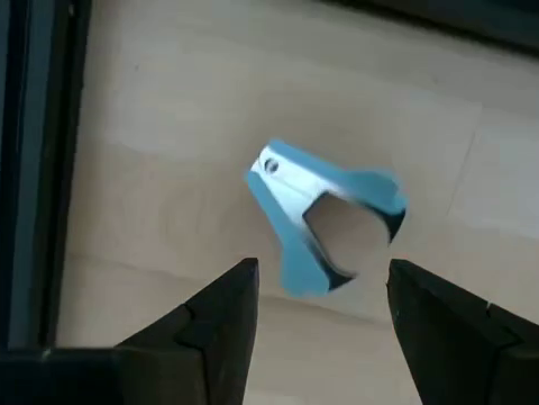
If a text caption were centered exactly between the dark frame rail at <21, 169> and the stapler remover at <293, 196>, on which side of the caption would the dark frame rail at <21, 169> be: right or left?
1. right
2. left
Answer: 2
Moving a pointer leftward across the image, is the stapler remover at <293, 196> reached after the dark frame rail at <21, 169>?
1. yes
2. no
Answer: 2
